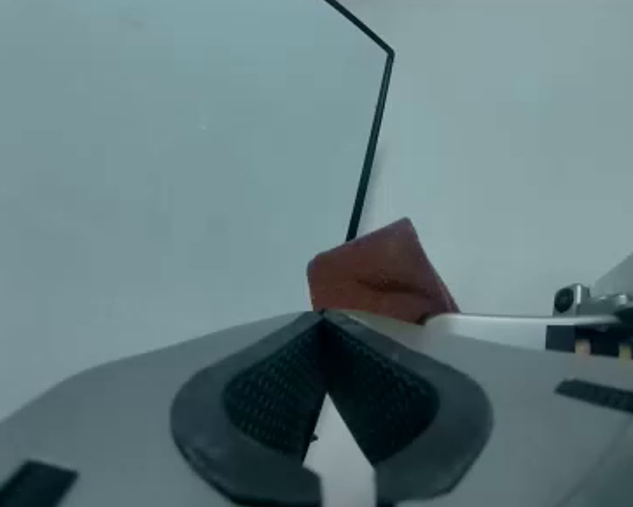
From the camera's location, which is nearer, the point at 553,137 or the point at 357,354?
the point at 357,354

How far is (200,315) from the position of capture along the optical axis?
0.356 m

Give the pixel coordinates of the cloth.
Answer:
[383,271]

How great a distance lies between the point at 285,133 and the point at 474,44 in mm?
702

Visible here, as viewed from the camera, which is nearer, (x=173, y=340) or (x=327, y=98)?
(x=173, y=340)

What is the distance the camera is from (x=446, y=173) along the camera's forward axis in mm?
593

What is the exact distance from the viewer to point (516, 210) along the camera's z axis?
509 millimetres

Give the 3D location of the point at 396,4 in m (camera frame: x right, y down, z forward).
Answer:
(0.318, -0.931, 0.695)

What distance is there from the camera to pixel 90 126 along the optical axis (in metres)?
0.234

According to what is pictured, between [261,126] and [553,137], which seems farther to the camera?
[553,137]

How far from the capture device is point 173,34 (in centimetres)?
25.4

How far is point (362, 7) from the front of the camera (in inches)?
30.31

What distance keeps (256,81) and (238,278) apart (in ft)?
0.979

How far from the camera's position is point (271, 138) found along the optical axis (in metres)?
0.368

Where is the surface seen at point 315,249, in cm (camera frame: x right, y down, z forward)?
(-0.1, -0.7, 44.5)

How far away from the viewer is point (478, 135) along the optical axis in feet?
1.821

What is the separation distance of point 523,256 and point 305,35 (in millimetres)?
636

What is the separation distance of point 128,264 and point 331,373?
301 mm
